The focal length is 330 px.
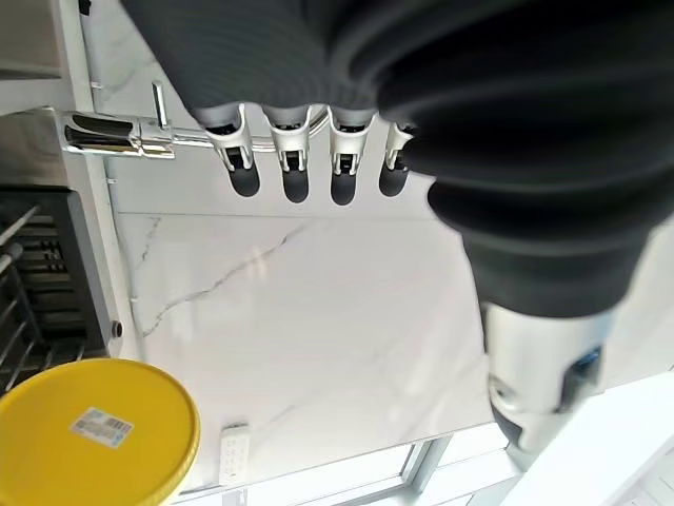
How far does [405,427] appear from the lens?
43.41 inches

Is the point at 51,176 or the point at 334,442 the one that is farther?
the point at 334,442

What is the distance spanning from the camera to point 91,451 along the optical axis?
279mm

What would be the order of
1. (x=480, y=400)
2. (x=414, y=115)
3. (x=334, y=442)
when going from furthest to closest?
(x=480, y=400), (x=334, y=442), (x=414, y=115)

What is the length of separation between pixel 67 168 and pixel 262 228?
0.945ft

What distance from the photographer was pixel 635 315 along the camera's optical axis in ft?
4.105

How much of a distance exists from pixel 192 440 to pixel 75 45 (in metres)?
0.447

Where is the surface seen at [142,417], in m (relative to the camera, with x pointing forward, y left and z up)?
(0.327, 0.198, -0.146)

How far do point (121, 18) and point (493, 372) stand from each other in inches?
21.42

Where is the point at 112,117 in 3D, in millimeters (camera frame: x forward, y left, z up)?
(331, 233, 157)

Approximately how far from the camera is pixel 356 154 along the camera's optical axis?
14.1cm

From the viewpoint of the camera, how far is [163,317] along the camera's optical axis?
0.602m

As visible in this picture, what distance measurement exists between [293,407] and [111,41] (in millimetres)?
799

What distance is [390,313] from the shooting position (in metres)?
0.800

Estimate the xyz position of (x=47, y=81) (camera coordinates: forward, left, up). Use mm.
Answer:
(285, 259, 169)

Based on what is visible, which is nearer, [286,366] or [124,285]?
[124,285]

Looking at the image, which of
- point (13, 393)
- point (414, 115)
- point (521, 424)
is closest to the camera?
point (414, 115)

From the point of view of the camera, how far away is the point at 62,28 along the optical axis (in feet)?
1.026

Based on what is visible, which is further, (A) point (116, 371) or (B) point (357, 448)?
(B) point (357, 448)

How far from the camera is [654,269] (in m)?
1.118

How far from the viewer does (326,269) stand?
67.0 centimetres

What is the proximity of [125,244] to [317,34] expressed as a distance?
22.31 inches

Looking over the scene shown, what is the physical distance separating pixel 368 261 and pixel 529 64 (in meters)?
0.653
